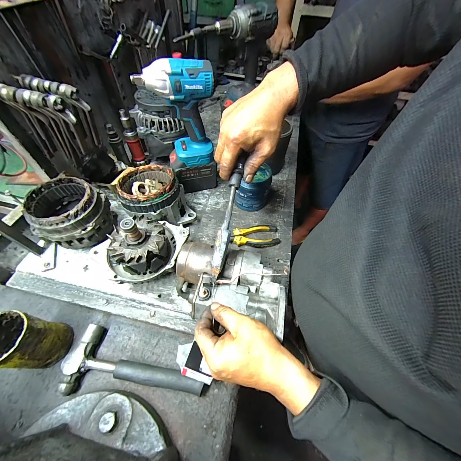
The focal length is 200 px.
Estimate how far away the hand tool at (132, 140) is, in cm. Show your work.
Opposite edges: (121, 109), (141, 164)
Actual span across the view ≈ 16.5 cm
Span in the image = √((141 − 121)² + (164 − 109)²) = 59 px
Distance from the camera = focal length × actual span / span in the image = 200 × 16.5 / 59 = 55.9 cm
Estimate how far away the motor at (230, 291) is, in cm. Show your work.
Opposite edges: (175, 273), (286, 299)
Actual span across the view ≈ 20.7 cm
Span in the image = √((286 − 175)² + (299 − 273)²) = 114 px
Distance from the camera = focal length × actual span / span in the image = 200 × 20.7 / 114 = 36.3 cm
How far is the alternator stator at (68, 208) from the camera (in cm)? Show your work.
Opposite edges: (22, 213), (112, 213)
Actual span across the view ≈ 18.9 cm
Span in the image = 112 − 22 = 90 px
Distance from the camera = focal length × actual span / span in the image = 200 × 18.9 / 90 = 42.0 cm
